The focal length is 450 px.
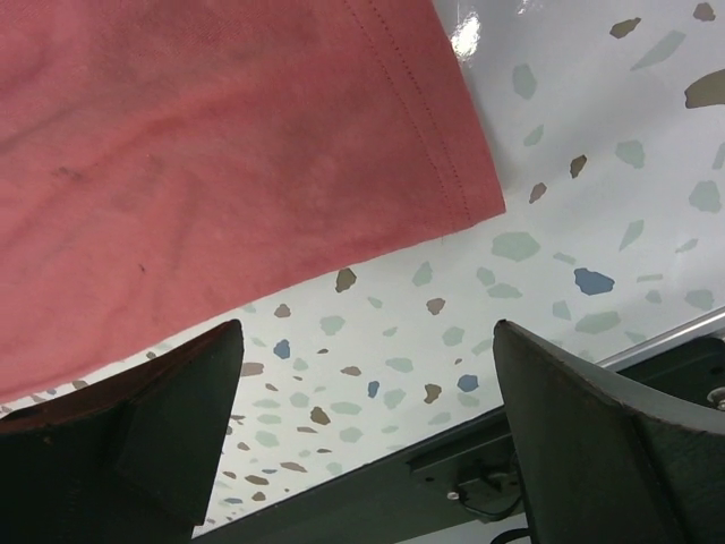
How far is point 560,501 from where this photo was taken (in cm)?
9.8

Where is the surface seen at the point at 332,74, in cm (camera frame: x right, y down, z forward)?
(-1.3, -6.7, 14.5)

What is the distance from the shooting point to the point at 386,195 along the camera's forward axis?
17.3 cm

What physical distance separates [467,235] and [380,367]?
9.6cm

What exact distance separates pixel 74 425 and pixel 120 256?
0.512ft

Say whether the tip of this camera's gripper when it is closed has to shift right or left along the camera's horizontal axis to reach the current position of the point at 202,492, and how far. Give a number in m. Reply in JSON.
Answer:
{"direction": "left", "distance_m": 0.042}

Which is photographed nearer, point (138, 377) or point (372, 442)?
point (138, 377)

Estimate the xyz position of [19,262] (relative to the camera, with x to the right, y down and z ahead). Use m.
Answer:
(-0.165, -0.008, 0.207)

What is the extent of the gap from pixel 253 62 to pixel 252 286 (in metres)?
0.100

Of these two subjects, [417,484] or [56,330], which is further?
[417,484]

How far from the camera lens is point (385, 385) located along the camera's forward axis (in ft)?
0.837

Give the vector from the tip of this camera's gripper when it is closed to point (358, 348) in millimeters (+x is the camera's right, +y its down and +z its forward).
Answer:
(-5, 19, 85)

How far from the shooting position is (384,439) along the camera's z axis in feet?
0.964

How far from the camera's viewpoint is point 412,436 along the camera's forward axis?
0.290 metres

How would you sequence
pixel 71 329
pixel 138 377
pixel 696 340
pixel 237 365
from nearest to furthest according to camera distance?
pixel 138 377 → pixel 237 365 → pixel 696 340 → pixel 71 329

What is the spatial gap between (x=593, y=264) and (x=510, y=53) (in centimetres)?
9.8

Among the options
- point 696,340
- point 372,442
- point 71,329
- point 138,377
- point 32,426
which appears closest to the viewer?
point 32,426

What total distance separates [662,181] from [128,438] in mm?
185

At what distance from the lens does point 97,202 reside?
0.599 feet

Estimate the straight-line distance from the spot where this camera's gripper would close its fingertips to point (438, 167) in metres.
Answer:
0.066

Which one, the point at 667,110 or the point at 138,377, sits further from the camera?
the point at 667,110

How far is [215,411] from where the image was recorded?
0.122 m

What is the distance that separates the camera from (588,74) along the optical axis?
0.141 metres

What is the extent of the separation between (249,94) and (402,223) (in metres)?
0.074

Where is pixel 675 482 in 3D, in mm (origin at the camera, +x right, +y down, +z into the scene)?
(42, 28, 61)

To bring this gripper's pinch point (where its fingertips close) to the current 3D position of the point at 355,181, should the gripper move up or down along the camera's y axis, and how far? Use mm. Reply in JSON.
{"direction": "up", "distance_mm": 55}

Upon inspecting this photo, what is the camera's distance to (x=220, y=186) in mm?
175
